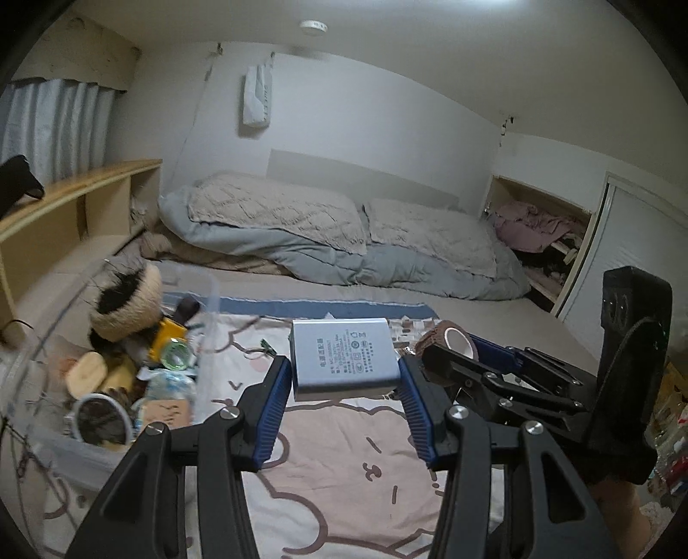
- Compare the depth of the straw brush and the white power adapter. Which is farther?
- That would be the straw brush.
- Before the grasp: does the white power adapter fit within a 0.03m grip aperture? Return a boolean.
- False
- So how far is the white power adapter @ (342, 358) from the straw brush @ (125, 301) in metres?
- It's about 0.356m.
